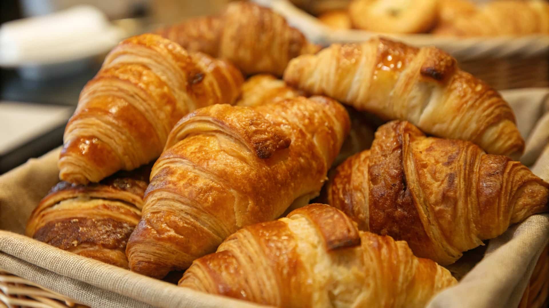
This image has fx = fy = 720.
Query: how far away is the golden brown croissant @ column 317, row 265 from the camera in this shot
Result: 0.341 metres
Query: Please report the distance between the lens and the spot at column 200, row 159.
Result: 0.377 metres
Query: How far off is the spot at column 224, row 118 from whoever took this picture?
Result: 0.387 metres
Query: What depth would a depth sensor at the camera report for the spot at column 99, row 88?
Result: 0.424 metres
